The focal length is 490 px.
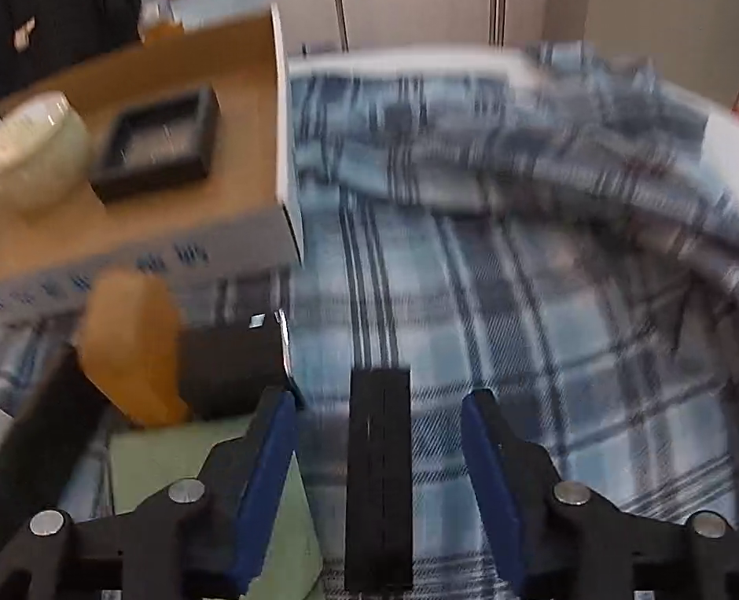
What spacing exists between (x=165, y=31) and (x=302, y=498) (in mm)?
2266

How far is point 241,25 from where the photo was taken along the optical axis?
10.70 inches

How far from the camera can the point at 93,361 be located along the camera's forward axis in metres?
0.130

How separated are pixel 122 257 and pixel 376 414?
0.123 m

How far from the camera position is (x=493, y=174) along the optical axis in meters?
0.208

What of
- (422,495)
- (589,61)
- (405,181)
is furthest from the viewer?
(589,61)

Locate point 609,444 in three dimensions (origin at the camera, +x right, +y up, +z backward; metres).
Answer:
(0.087, -0.053, -0.154)

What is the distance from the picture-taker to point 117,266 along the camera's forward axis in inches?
7.20

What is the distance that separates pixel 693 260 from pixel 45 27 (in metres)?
1.502

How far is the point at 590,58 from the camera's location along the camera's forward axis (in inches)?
10.21

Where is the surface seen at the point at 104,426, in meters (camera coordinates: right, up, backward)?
(-0.110, -0.054, -0.175)

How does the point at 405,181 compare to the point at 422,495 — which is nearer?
the point at 422,495

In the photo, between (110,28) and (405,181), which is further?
(110,28)

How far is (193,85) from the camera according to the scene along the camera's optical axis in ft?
0.965

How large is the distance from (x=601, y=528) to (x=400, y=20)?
1.681 meters

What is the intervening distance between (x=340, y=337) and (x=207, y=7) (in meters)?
2.797

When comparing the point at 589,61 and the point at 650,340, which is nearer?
the point at 650,340

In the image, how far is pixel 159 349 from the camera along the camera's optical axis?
14.7cm

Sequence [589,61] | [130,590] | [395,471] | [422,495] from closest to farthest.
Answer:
[130,590] → [395,471] → [422,495] → [589,61]

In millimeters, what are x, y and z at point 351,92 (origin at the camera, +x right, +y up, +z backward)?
(-12, 129, -283)

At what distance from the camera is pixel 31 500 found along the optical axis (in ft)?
0.462

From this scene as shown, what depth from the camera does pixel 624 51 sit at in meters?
0.977

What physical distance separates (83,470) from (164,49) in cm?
26.4
